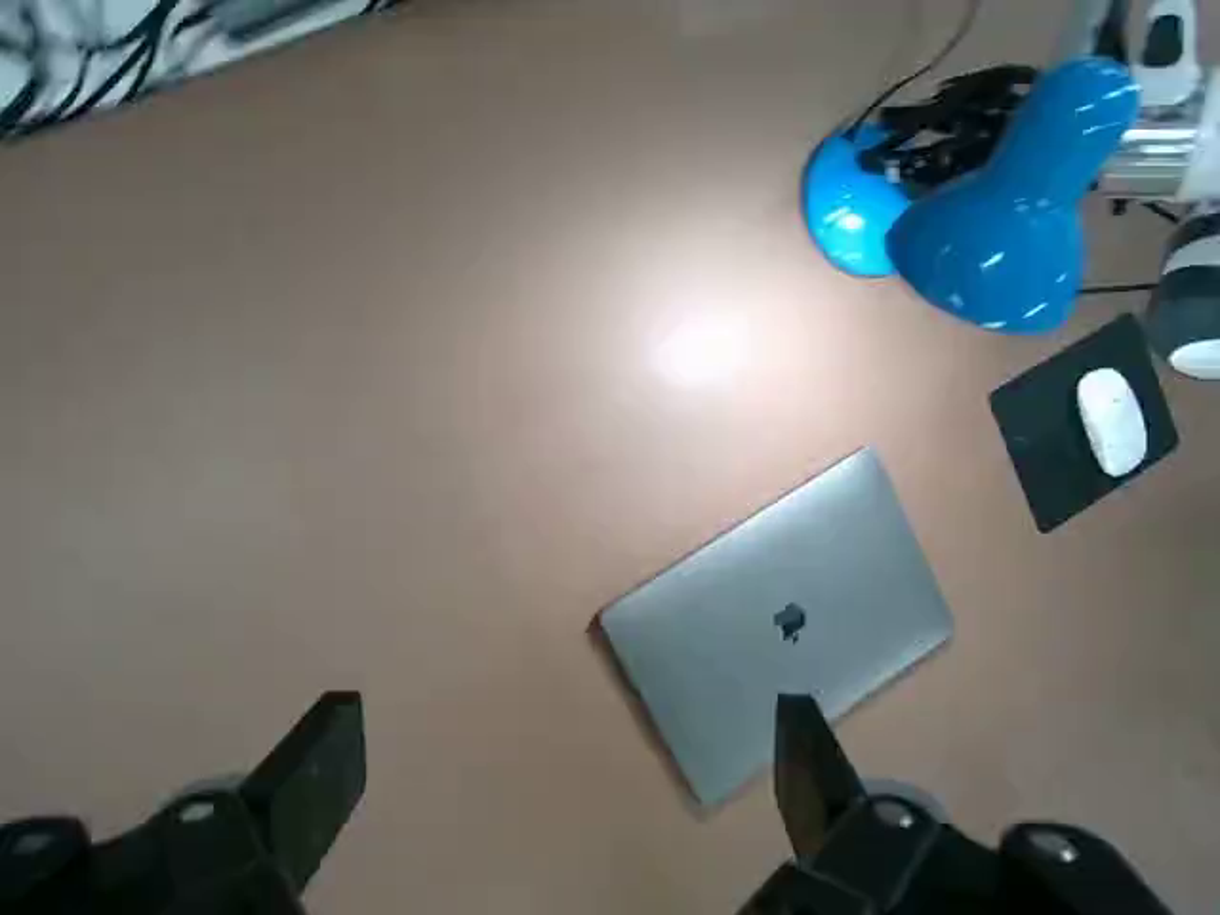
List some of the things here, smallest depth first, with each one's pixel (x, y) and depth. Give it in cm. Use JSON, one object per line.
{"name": "blue desk lamp", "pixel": [999, 244], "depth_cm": 39.7}
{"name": "silver laptop", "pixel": [828, 591], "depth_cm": 68.2}
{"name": "black mouse pad", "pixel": [1051, 456], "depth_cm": 75.4}
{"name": "white computer mouse", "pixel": [1116, 429], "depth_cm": 76.0}

